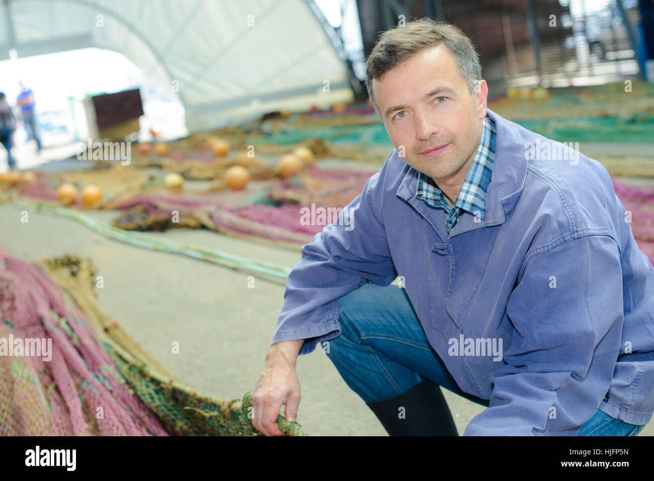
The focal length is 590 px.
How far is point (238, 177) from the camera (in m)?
6.086
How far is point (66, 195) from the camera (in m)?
6.773
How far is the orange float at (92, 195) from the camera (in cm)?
660.5
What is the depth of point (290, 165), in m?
6.129
